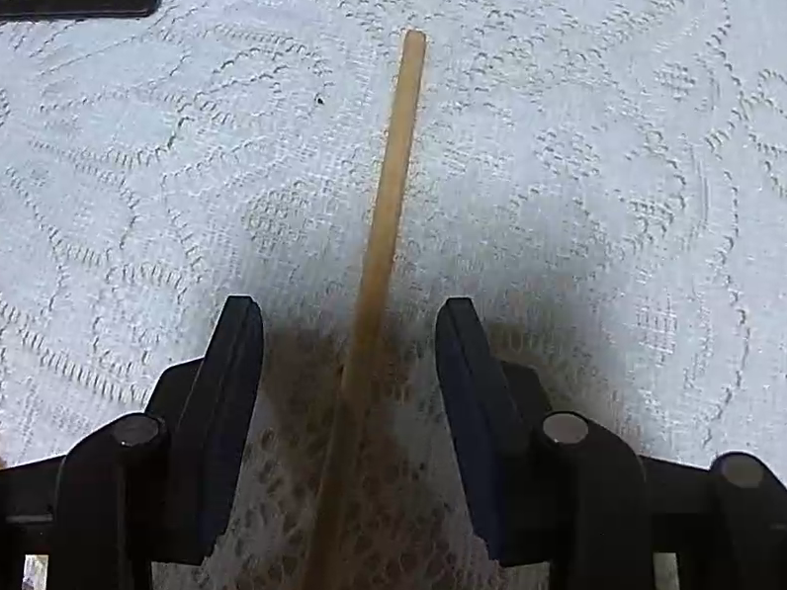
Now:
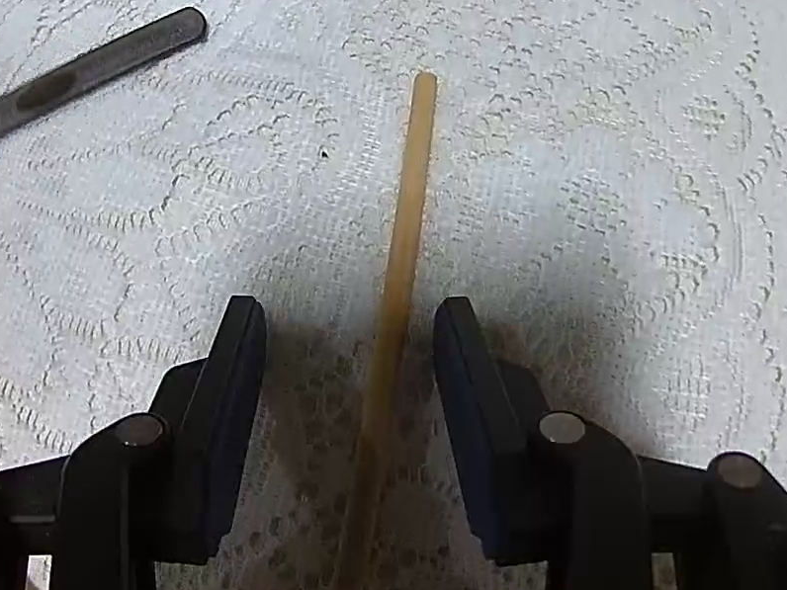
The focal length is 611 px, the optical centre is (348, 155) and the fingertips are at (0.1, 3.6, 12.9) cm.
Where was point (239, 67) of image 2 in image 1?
[243, 23]
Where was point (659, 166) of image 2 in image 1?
[631, 122]
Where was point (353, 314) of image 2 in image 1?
[343, 244]
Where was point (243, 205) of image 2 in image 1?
[244, 144]
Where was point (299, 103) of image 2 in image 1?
[297, 55]
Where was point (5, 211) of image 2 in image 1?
[17, 151]
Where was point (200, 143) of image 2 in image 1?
[204, 89]
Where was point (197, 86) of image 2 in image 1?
[203, 39]
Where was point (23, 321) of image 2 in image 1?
[32, 252]
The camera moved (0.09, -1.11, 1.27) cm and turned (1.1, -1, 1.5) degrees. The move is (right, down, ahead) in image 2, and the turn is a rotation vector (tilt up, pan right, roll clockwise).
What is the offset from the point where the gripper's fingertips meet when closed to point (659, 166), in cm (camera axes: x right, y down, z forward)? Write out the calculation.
In image 1: (631, 122)
Lens distortion: too large to triangulate
Depth ≈ 14.1 cm
Right of the camera ≈ 7.9 cm
Down from the camera ≈ 0.3 cm
From the fingertips = (right, down, depth) − fingertips = (7.9, 0.3, 14.1) − (0.1, 3.6, 12.9) = (7.8, -3.3, 1.2) cm
If I closed now, would that point be between the fingertips? no
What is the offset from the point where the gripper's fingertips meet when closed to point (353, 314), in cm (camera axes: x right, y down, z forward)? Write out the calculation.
In image 1: (343, 244)
Lens distortion: small
With the camera's turn undone = (343, 244) rotated by (-1.1, 1, -1.5) degrees = (356, 256)
Shift in y = 256 − 314 = -58 px
Pixels from centre = 256 − 155 = 101 px
Depth = (focal length × move down − pixels from centre × move ahead) / shift = (611 × (-1.11) − 101 × 1.27) / (-58) = (-678.21 − 128.27) / (-58) = -806.48 / (-58) = 13.9 cm
Right of the camera = (x − centre x) × depth / focal length = (353 − 348) × 13.9 / 611 = 0.1 cm
Down from the camera = (y − centre y) × depth / focal length = (314 − 155) × 13.9 / 611 = 3.6 cm
From the fingertips = (right, down, depth) − fingertips = (0.1, 3.6, 13.9) − (0.1, 3.6, 12.9) = (0.0, 0.0, 1.0) cm
If I closed now, would that point be between the fingertips? maybe
